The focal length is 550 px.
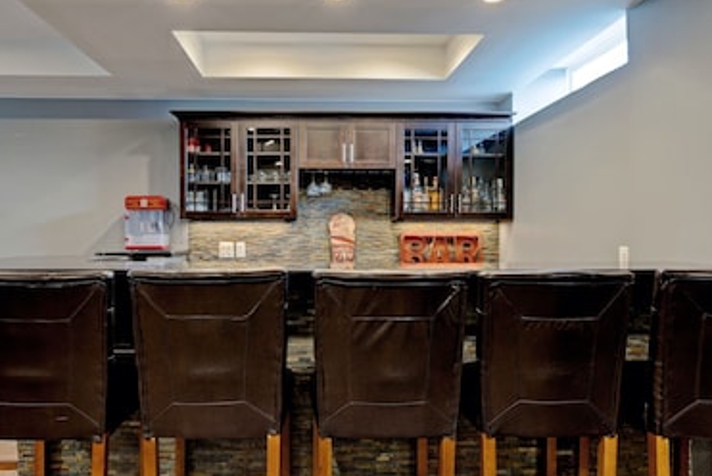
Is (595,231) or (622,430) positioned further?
(595,231)

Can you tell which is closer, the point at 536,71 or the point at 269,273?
the point at 269,273

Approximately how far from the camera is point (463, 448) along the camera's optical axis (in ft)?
7.24

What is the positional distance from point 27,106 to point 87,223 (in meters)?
1.07

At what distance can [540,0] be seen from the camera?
2603 millimetres

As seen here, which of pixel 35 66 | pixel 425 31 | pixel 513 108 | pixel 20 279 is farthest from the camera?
pixel 513 108

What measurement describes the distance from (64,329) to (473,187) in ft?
11.6

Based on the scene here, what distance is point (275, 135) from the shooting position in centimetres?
426

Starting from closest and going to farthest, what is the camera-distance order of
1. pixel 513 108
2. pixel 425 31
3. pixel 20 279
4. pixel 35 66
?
pixel 20 279 → pixel 425 31 → pixel 35 66 → pixel 513 108

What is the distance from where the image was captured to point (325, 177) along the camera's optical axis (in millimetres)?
4523

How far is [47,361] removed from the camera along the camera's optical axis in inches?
61.9

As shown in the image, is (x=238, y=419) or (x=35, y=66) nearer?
(x=238, y=419)

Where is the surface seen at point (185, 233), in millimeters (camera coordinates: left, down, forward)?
(1416, -39, 4418)

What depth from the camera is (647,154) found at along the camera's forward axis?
2.60m

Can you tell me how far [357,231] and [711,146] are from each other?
274 cm

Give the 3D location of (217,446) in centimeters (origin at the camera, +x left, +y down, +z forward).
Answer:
(55, 83, 214)

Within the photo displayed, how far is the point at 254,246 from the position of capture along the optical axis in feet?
14.6

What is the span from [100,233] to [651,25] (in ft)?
13.1

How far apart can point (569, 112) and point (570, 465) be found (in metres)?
2.09

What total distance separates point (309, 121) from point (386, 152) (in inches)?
25.6

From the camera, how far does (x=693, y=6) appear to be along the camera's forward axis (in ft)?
7.58

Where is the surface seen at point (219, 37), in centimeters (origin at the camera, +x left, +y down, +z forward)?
(97, -141, 378)

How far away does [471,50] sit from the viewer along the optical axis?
3344 mm
